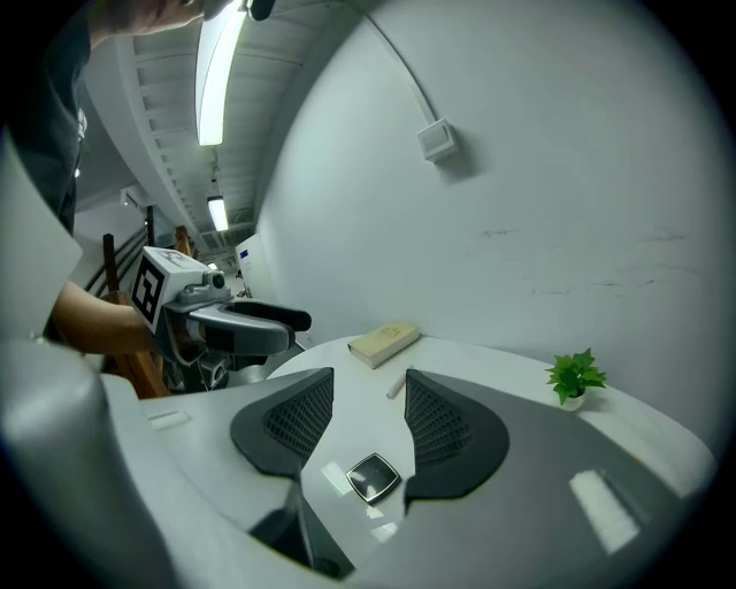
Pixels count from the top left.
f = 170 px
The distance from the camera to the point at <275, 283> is 264.0 cm.
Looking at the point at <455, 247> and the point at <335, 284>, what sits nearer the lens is the point at <455, 247>.
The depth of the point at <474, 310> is 45.2 cm.
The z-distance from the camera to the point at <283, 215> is 144.3 cm.
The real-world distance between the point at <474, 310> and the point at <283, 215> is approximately 164.8 cm.
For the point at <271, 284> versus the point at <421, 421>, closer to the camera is the point at <421, 421>.
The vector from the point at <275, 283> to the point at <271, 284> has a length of 39.3 cm.
